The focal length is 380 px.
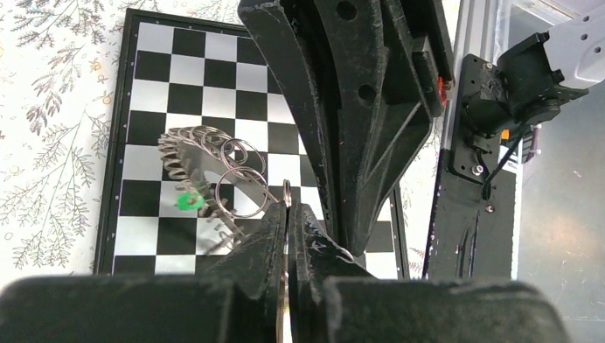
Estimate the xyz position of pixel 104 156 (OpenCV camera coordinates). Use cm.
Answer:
(-20.0, -1.6, 37.5)

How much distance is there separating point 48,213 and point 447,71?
0.361 meters

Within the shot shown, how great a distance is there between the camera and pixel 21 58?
1.238 ft

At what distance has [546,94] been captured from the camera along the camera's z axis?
1.316 ft

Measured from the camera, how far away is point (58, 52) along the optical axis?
1.281ft

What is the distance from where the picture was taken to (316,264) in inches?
3.33

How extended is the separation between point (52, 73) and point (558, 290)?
0.660 metres

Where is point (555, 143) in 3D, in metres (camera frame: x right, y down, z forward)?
(0.386, -0.044, 0.573)

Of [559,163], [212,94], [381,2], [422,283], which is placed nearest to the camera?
[422,283]

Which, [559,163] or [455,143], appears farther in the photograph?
[559,163]

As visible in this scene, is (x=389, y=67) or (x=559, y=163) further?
(x=559, y=163)

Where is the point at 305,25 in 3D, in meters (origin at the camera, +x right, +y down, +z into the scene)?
(0.001, -0.058, 0.148)

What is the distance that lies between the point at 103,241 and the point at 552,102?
475 mm

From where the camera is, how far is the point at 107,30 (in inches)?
16.29

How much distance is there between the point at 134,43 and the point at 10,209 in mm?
202

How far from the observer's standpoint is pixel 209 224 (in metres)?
0.368

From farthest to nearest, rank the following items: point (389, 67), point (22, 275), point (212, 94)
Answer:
point (212, 94) > point (22, 275) > point (389, 67)

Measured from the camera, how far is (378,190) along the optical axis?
0.576 ft

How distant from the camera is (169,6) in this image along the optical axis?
1.459 feet

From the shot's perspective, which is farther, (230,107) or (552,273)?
(552,273)

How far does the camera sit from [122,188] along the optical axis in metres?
0.353

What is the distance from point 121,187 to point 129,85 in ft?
0.356

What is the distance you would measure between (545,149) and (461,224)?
21.0 centimetres
